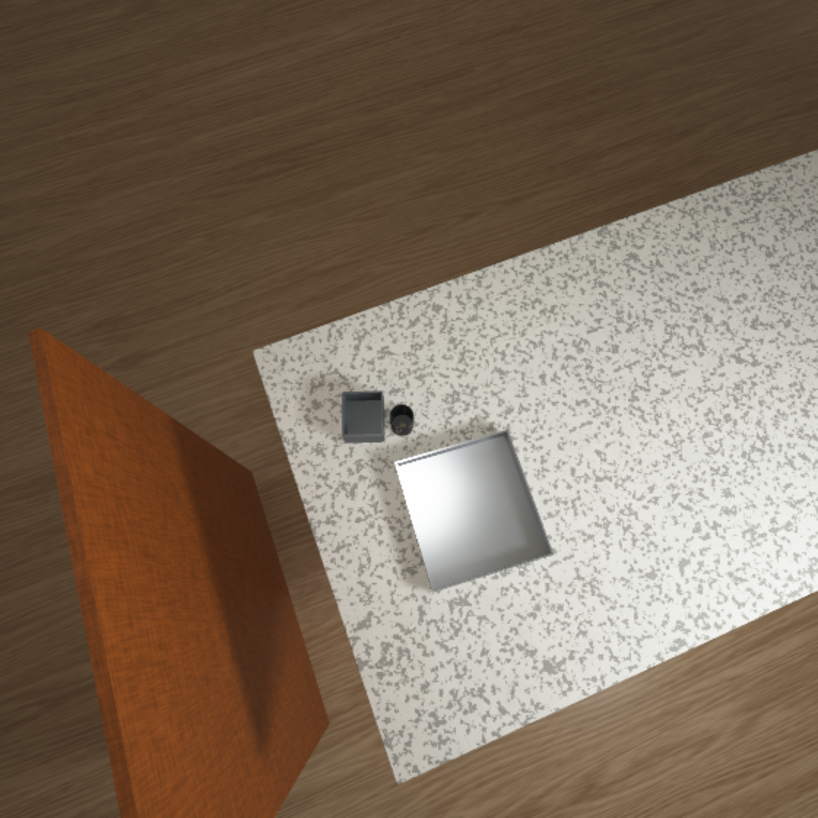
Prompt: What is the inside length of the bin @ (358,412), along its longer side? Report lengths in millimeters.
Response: 86 millimeters

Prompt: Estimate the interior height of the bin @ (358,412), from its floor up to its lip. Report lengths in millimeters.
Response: 47 millimeters

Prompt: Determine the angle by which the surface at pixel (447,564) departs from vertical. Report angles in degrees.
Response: 90 degrees

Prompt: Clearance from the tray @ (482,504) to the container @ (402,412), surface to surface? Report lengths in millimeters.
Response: 54 millimeters

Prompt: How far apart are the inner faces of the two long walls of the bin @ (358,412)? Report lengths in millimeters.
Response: 74 millimeters

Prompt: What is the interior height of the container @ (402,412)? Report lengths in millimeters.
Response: 64 millimeters

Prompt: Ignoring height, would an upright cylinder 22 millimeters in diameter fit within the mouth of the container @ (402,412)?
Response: yes

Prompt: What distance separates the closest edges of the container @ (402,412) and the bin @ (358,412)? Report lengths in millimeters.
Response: 12 millimeters

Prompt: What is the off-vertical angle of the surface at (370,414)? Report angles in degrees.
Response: 90 degrees

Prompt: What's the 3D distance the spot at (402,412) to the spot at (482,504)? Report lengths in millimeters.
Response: 246 millimeters

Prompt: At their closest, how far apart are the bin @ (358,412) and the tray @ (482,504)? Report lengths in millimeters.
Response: 54 millimeters

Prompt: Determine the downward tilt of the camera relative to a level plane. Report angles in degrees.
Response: 72 degrees

